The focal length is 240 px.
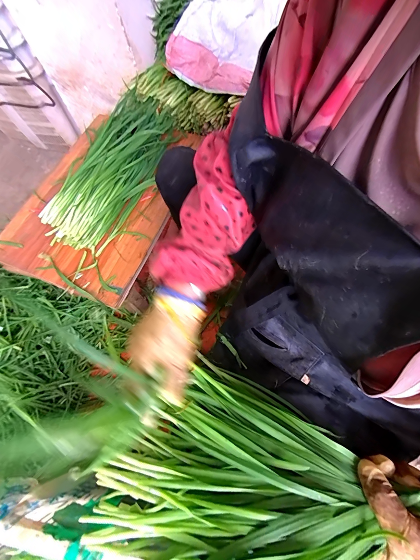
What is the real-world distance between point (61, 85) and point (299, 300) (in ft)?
3.260

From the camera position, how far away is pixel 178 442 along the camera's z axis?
29.7 centimetres

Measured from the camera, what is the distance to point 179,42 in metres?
0.582

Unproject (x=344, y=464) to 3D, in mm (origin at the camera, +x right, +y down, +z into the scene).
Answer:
(143, 197, 259)

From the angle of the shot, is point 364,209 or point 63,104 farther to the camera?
point 63,104

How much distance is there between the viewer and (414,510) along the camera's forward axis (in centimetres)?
21.9

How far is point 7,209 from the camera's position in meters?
1.017

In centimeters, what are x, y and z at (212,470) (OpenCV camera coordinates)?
(0.2, 20.6, 26.2)

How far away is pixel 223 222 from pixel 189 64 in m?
0.559

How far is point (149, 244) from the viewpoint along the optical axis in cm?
56.7

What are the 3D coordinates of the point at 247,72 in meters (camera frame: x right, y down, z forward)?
(0.089, -0.492, 0.575)

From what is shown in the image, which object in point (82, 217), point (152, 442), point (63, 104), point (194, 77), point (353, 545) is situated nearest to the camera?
point (353, 545)

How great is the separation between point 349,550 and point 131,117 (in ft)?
2.827

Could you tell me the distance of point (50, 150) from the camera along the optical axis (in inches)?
40.56

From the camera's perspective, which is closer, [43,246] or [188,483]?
[188,483]

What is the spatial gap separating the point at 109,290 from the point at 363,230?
48.7 cm

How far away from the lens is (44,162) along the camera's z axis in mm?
1029

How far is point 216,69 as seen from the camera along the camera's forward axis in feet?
1.961

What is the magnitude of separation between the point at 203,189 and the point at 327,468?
1.109ft

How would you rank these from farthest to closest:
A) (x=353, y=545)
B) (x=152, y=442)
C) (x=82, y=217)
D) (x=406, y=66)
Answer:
(x=82, y=217), (x=152, y=442), (x=353, y=545), (x=406, y=66)

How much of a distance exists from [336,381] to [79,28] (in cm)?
98.7

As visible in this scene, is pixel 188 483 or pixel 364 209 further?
pixel 188 483

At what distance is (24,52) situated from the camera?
70.1cm
